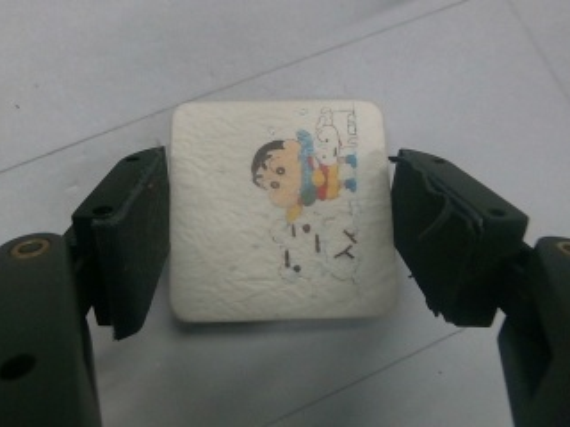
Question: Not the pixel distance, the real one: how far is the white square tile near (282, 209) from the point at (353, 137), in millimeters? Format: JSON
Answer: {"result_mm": 27}

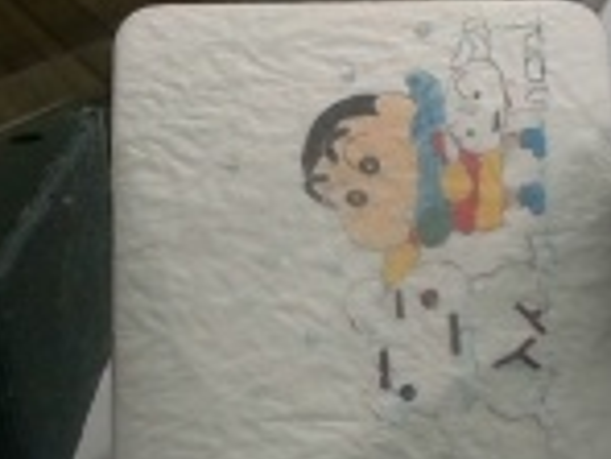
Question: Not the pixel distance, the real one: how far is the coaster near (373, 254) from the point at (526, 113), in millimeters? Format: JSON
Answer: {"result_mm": 26}

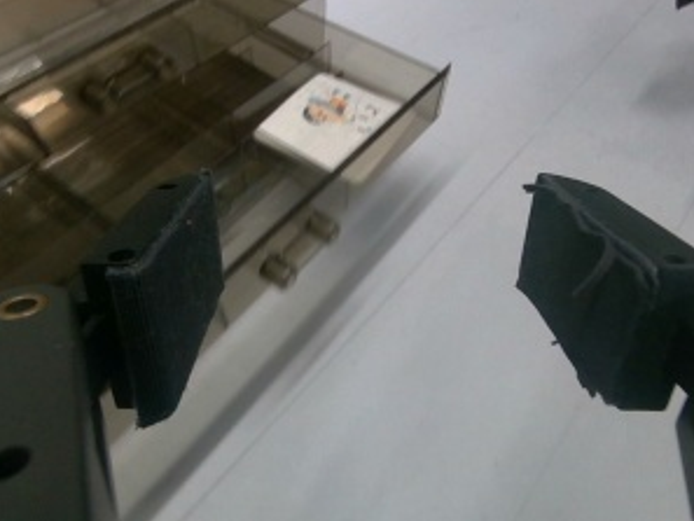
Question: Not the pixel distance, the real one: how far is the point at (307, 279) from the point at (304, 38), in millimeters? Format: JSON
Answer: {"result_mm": 125}

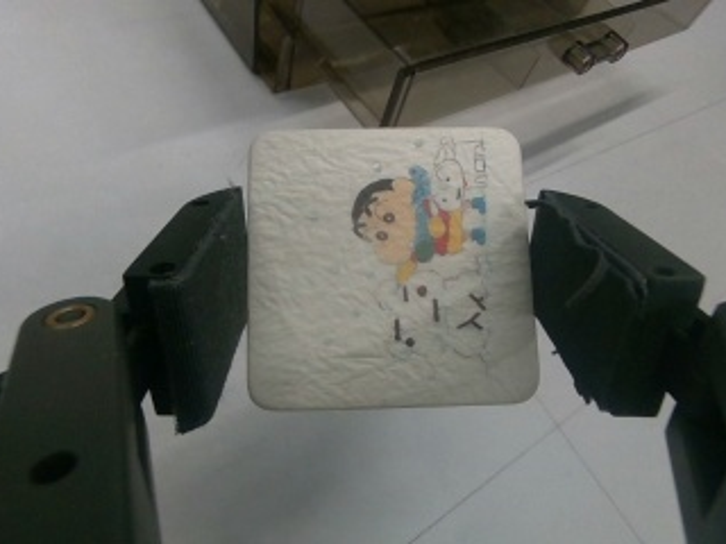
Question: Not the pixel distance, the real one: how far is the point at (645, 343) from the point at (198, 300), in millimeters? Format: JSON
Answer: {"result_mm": 71}

